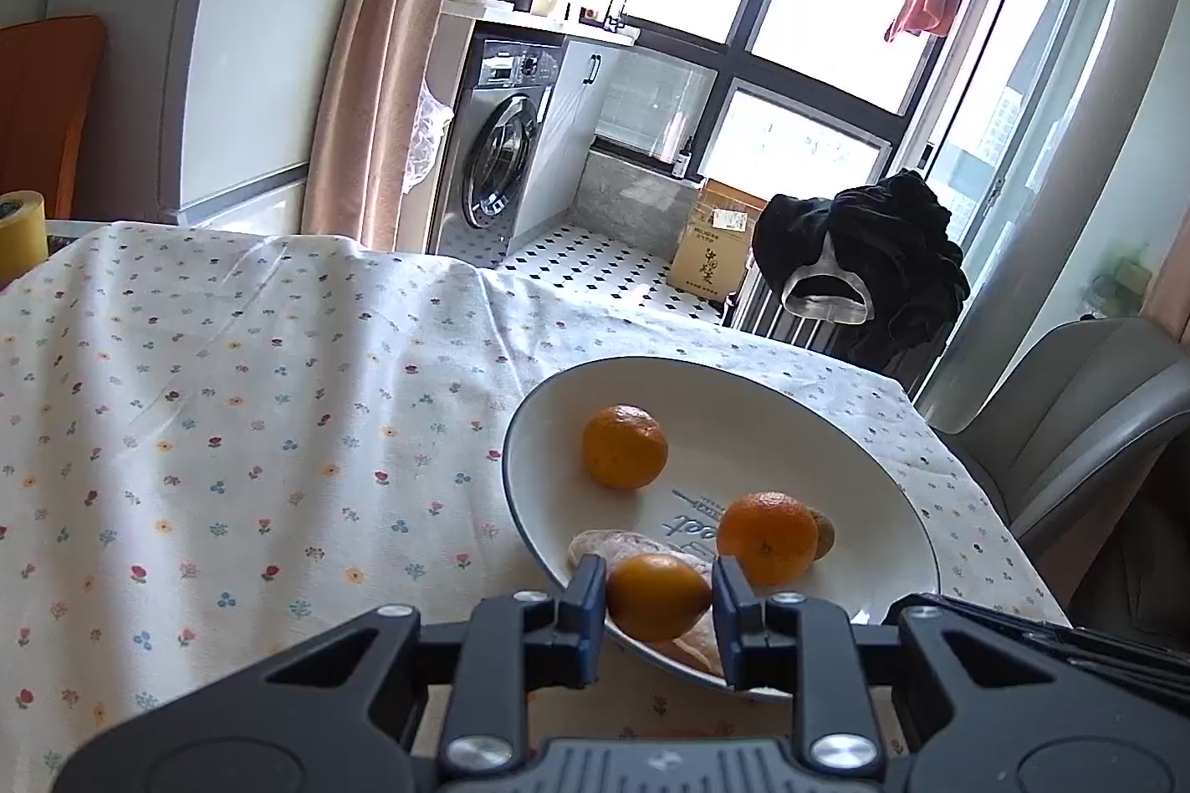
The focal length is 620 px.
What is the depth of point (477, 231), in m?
1.81
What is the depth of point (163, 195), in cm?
65.1
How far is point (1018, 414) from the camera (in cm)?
110.7
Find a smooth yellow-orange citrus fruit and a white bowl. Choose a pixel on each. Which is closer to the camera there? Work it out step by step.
Smooth yellow-orange citrus fruit: pixel (625, 448), depth ≈ 27.9 cm
White bowl: pixel (736, 436), depth ≈ 34.5 cm
Depths: 27.9 < 34.5
Answer: smooth yellow-orange citrus fruit
